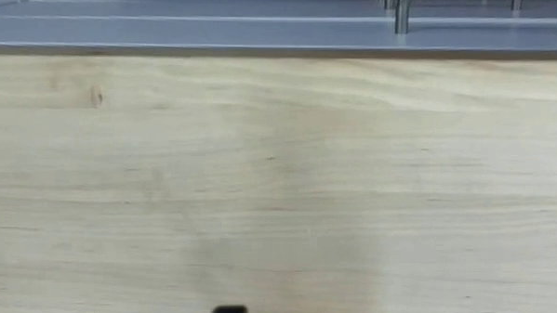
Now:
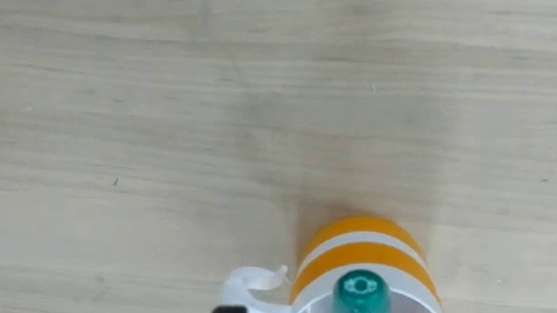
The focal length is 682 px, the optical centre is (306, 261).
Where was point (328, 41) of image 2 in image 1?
[265, 195]
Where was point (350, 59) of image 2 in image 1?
[285, 209]
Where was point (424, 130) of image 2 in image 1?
[356, 261]
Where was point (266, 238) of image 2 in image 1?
out of view
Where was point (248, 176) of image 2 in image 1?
[207, 305]
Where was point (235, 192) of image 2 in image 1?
out of view
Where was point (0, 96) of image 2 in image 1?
out of view
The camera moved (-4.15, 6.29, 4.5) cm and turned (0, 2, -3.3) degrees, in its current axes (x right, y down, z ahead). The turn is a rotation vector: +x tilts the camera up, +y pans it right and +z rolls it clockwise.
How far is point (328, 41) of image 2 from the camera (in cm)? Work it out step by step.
Same point in image 1: (265, 195)
Lens distortion: small
Corrected for the turn = (265, 195) rotated by (0, -2, 3.3) degrees = (245, 192)
Parallax in y = 192 − 41 = 151 px
Pixels from centre = 192 − 261 = -69 px
Depth = (focal length × move down − pixels from centre × move ahead) ÷ parallax = (682 × 6.29 − (-69) × 4.5) ÷ 151 = (4289.78 − (-310.5)) ÷ 151 = 4600.28 ÷ 151 = 30.5 cm
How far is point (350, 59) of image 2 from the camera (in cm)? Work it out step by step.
Same point in image 1: (285, 209)
Lens distortion: small
Corrected for the turn = (285, 209) rotated by (0, -2, 3.3) degrees = (264, 207)
Parallax in y = 207 − 59 = 148 px
Pixels from centre = 207 − 261 = -54 px
Depth = (focal length × move down − pixels from centre × move ahead) ÷ parallax = (682 × 6.29 − (-54) × 4.5) ÷ 148 = (4289.78 − (-243)) ÷ 148 = 4532.78 ÷ 148 = 30.6 cm
